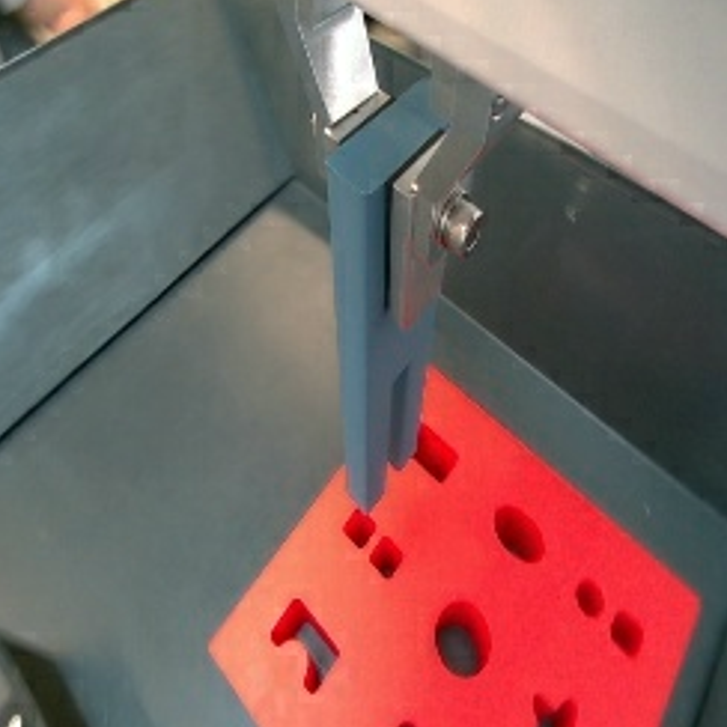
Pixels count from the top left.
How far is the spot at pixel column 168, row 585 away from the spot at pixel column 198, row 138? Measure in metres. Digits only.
0.336
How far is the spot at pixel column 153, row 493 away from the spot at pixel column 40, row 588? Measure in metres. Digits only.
0.098
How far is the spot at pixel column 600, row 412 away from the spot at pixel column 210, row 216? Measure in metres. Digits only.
0.428
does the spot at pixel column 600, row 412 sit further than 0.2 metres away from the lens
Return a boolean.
True
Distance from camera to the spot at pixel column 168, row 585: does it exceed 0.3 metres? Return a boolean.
True
